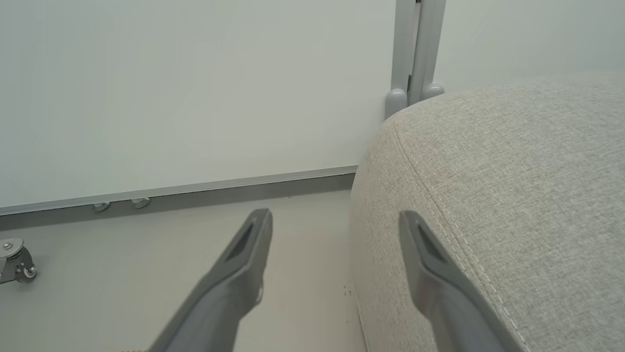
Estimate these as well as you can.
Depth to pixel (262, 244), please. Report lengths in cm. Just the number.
9.6
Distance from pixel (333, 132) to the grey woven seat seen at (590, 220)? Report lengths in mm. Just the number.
487
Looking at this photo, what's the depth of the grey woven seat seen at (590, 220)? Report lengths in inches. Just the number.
6.3
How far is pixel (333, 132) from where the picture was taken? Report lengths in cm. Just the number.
62.4
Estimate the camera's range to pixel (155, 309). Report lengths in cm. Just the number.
53.3
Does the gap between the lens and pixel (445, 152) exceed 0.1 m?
Yes
